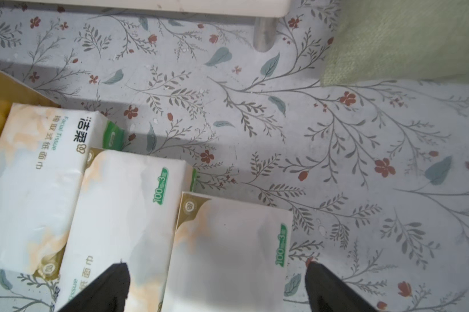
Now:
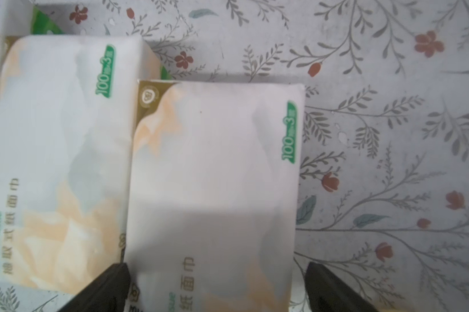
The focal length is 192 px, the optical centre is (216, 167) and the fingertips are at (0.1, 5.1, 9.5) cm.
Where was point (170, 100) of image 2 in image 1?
[205, 212]
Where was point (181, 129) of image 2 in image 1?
[209, 235]
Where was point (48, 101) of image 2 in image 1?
[119, 202]
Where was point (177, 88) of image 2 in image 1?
[210, 203]
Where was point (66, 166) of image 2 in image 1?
[127, 252]
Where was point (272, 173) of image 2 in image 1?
[268, 274]
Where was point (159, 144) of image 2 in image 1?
[193, 243]
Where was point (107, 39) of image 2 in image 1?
[163, 162]
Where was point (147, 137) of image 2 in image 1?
[186, 236]
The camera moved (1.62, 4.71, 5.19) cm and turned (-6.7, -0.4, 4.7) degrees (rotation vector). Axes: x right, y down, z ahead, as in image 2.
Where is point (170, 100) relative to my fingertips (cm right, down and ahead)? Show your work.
Match in image 1: (205, 212)
Lens distortion: small, but non-square pixels can throw off triangulation
Depth by eye: about 9.7 cm
Right of the camera: about -2.3 cm
Down from the camera: about -3.2 cm
Offset = (right, down, depth) - fingertips = (-2.3, -3.2, 9.7) - (0.1, 5.1, 9.5) = (-2.4, -8.3, 0.2) cm
Between the fingers? no
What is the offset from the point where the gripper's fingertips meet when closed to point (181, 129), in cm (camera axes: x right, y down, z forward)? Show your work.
Match in image 1: (209, 235)
Lens distortion: small, but non-square pixels can throw off triangulation
Depth by eye: about 9.4 cm
Right of the camera: about -1.7 cm
Down from the camera: about -1.7 cm
Offset = (right, down, depth) - fingertips = (-1.7, -1.7, 9.4) - (0.1, 5.1, 9.5) = (-1.8, -6.8, -0.1) cm
Between the fingers? no
